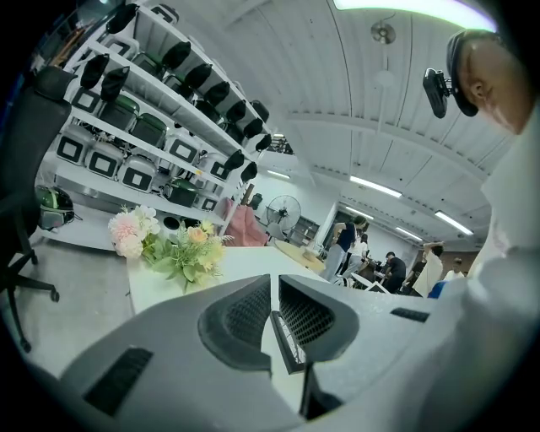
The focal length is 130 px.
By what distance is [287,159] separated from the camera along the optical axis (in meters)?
4.37

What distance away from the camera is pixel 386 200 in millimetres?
3112

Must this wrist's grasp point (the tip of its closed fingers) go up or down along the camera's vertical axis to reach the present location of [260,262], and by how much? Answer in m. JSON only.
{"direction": "down", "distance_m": 0.164}

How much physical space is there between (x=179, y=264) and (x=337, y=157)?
3.49 m

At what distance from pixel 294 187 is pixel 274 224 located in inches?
119.20

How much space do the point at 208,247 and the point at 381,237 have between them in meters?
6.24

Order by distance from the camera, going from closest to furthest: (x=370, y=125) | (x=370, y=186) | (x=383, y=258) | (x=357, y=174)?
(x=370, y=125)
(x=370, y=186)
(x=357, y=174)
(x=383, y=258)

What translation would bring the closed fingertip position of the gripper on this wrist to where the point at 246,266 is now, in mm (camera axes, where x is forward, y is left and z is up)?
(343, 103, -144)

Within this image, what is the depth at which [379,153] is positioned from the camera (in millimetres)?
1890

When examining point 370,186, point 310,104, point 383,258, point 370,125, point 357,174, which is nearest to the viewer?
point 370,125

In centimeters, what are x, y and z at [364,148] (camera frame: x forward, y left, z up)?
(199.3, -180.2, 127.6)

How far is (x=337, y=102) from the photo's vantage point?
142.8 centimetres

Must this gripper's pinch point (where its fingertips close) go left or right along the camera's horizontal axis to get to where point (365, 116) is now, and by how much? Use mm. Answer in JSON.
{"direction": "right", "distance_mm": 1400}

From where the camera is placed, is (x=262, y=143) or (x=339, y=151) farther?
(x=339, y=151)

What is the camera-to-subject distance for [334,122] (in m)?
1.67

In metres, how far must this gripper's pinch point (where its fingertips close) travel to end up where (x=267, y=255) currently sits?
0.59

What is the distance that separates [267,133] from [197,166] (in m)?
0.92

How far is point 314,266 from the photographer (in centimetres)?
112.4

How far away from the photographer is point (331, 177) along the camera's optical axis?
3576 millimetres

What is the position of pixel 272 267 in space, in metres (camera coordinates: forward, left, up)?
(0.546, -0.004, -0.244)

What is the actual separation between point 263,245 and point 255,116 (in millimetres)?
1707

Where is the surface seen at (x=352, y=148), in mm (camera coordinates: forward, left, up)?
(2190, -1640, 1345)

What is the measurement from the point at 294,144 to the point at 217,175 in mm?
2167

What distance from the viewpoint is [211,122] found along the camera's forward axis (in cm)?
89.3

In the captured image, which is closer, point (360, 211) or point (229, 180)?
point (229, 180)

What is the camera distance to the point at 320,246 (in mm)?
4436
